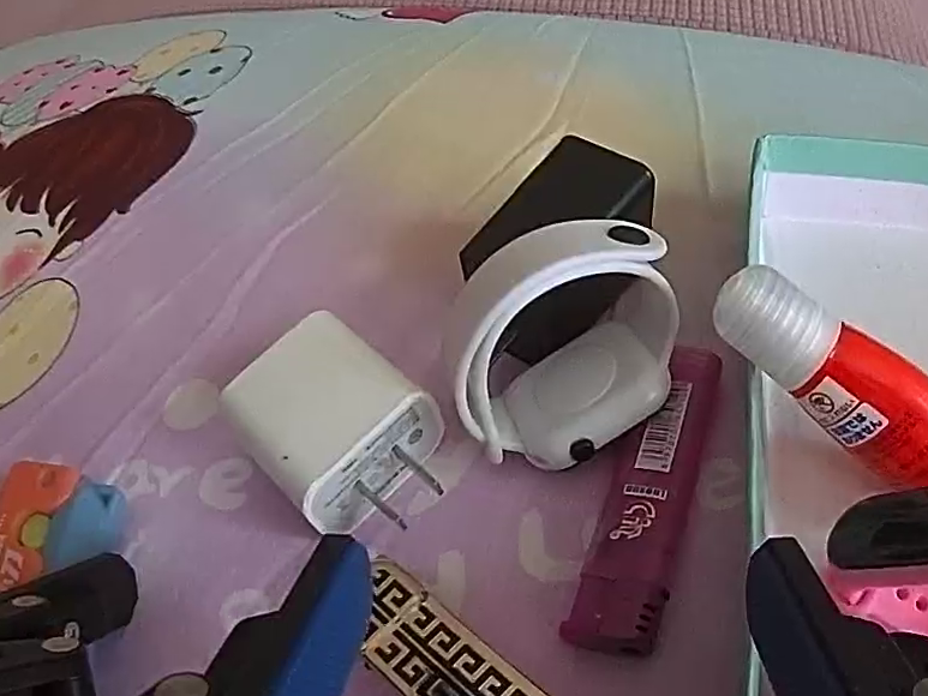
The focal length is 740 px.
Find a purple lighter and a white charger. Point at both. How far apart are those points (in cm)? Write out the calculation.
Purple lighter: at (654, 484), depth ≈ 16.4 cm
White charger: at (328, 419), depth ≈ 16.6 cm
Gap across the image ≈ 7.6 cm
Depth gap = 16.6 − 16.4 = 0.2 cm
Total distance = √(gap across the image² + depth gap²) = √(7.6² + 0.2²) = 7.6 cm
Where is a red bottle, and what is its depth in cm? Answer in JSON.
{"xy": [861, 393], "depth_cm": 14.1}
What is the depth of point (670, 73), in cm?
29.1
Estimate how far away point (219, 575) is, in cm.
16.6
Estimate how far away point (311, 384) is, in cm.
17.3
